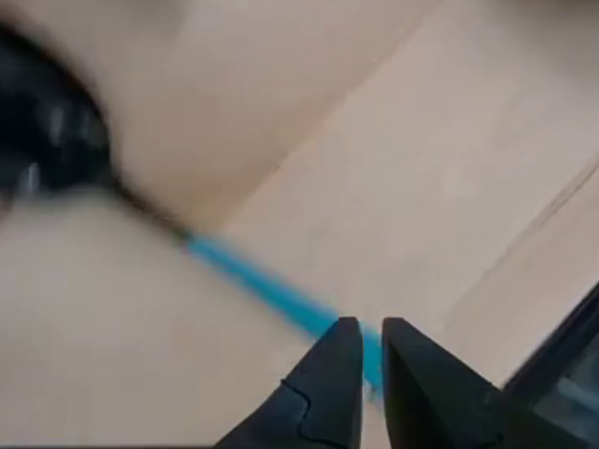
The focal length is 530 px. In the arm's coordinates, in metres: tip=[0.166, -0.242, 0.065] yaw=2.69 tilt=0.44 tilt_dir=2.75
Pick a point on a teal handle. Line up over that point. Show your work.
Teal handle: pixel (305, 313)
Where the gripper would land: (269, 250)
Offset right in the picture ≈ 0.012 m
Offset up in the picture ≈ -0.025 m
Picture right, in the arm's axes = (cos(yaw), sin(yaw)) = (cos(2.69), sin(2.69)) = (-0.900, 0.436)
Picture up, in the arm's axes = (-sin(yaw), cos(yaw)) = (-0.436, -0.900)
Move = offset right × picture right + offset up × picture up = 0.012 × (-0.900, 0.436) + (-0.025) × (-0.436, -0.900) = (0.000, 0.028) m
New position = tip + move = (0.166, -0.242) + (0.000, 0.028) = (0.166, -0.214) m
Distance to move = √(0.000² + 0.028²) = 0.028 m
Lined up already (within 0.02 m)? 0.028 ≥ 0.02, so no
